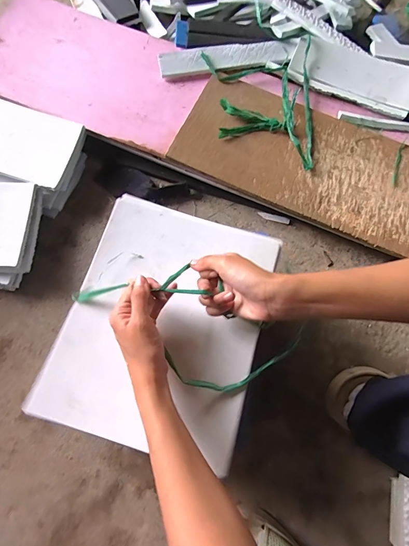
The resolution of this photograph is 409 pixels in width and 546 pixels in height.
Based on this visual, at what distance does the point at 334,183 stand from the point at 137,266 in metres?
0.385

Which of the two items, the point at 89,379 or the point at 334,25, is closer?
the point at 89,379

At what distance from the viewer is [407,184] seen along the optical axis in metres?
0.592

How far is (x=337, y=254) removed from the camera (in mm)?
616

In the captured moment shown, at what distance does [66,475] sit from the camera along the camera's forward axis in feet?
1.652

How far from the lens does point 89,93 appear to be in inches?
26.00

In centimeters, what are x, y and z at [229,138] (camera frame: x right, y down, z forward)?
(4.6, -24.6, 61.7)

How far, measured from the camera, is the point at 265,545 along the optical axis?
0.439 metres

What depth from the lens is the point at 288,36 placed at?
66.8 centimetres

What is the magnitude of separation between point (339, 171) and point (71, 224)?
0.502 meters

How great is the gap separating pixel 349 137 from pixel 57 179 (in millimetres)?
537

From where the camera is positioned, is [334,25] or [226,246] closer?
[226,246]

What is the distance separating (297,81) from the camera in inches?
25.89

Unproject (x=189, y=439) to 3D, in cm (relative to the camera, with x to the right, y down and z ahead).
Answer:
(-1.4, 15.4, 31.0)

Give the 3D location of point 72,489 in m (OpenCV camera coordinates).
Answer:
(-0.195, 0.320, 0.498)

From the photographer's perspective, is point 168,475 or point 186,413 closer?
point 168,475

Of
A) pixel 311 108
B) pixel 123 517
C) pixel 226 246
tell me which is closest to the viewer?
pixel 226 246

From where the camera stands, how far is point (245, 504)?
0.489 m

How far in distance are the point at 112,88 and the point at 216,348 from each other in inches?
22.26

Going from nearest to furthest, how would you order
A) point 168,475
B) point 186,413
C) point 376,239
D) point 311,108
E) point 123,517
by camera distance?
point 168,475, point 186,413, point 123,517, point 376,239, point 311,108

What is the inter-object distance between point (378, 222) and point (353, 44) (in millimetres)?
376

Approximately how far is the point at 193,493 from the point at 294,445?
12.44 inches

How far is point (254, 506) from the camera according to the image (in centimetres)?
49.1
